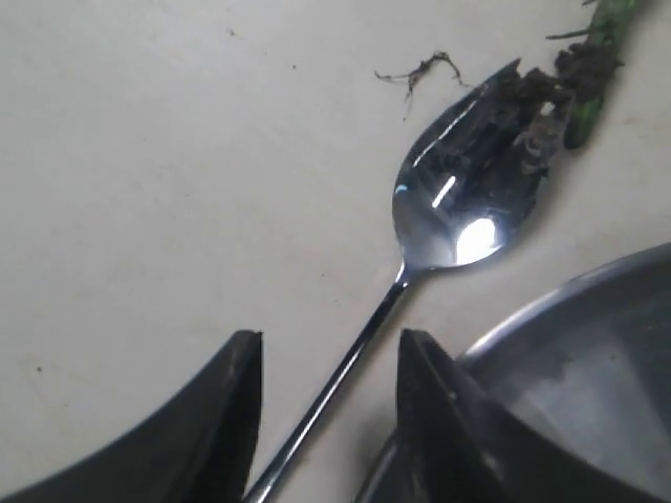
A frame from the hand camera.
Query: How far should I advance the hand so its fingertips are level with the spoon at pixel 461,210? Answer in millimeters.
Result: 40 millimeters
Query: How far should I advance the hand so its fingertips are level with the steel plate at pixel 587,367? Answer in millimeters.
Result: 25 millimeters
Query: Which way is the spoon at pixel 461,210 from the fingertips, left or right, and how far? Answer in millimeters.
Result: 38 millimeters to the right
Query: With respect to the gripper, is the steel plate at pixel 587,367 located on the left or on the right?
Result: right
